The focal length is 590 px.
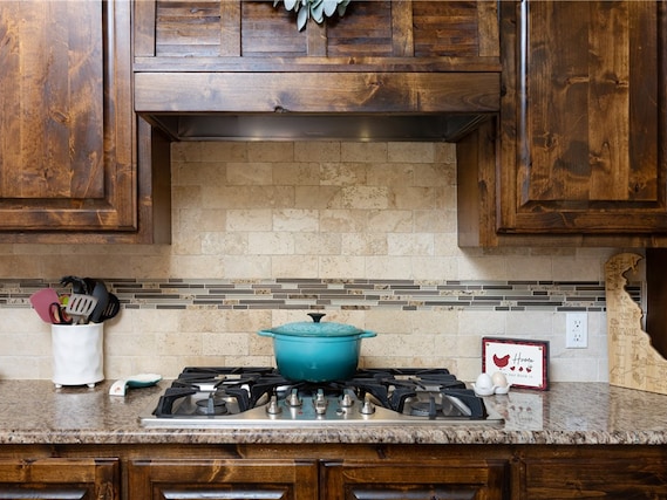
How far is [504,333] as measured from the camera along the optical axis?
7.06 ft

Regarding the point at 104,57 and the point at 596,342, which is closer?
the point at 104,57

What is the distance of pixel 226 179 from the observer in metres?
2.15

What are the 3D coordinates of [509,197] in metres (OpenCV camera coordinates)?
(0.53, -0.16, 1.78)

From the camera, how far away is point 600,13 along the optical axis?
1.77 meters

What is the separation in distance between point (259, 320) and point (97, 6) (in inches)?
45.0

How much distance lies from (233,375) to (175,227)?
57 centimetres

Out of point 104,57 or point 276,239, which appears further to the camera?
point 276,239

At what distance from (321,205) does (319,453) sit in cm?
92

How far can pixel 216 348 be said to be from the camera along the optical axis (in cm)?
215

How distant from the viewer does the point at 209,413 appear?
1633 mm

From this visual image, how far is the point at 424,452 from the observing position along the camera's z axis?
1.56 metres

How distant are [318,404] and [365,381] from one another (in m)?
0.23

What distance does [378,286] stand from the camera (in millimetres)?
2148

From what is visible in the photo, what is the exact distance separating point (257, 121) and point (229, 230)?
0.40 metres

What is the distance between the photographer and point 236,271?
2145mm

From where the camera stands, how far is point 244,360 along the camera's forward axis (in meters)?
2.15

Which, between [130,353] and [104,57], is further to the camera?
[130,353]

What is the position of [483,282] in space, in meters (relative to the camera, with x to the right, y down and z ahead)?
(0.54, 0.12, 2.15)

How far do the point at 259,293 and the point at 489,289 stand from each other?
0.83 m

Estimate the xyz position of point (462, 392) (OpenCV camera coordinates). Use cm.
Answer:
(38, 42, 175)
